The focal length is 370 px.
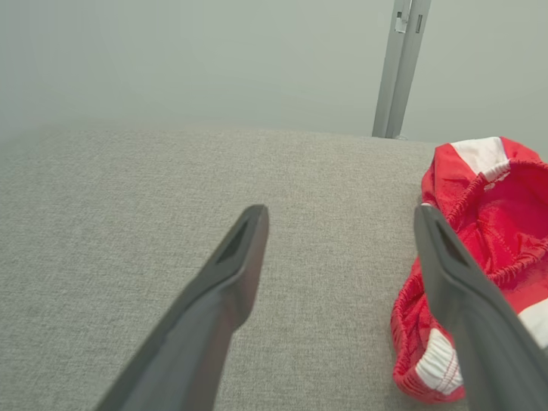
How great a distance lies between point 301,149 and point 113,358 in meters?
0.287

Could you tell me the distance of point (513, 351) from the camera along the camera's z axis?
0.192 feet

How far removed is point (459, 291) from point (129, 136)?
447 millimetres

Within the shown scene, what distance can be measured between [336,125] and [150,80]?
40.5 centimetres

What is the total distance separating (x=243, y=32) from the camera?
0.730m

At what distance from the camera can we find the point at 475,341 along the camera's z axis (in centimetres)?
6.5

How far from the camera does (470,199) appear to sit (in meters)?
0.253

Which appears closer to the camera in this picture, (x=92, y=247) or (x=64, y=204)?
(x=92, y=247)

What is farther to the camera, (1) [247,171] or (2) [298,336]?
(1) [247,171]

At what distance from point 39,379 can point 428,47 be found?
2.593ft

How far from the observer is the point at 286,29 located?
0.717 meters

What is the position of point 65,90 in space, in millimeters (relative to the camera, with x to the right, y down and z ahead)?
(-439, -246, 835)

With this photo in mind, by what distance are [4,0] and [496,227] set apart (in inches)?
36.61

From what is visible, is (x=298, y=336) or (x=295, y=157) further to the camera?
(x=295, y=157)

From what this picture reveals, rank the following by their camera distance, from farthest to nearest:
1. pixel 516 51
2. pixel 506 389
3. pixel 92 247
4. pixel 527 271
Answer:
pixel 516 51 > pixel 92 247 > pixel 527 271 > pixel 506 389

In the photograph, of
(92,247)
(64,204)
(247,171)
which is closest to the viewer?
(92,247)

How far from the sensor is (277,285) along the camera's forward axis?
25.6cm

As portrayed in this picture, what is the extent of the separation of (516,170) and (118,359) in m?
0.278

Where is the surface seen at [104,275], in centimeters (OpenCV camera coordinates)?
(-11.2, 4.7, 26.5)

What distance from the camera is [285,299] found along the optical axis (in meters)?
0.247

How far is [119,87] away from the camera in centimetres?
82.0

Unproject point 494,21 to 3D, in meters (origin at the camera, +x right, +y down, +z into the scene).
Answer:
(0.441, -0.372, 0.668)

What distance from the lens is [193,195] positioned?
1.120 feet
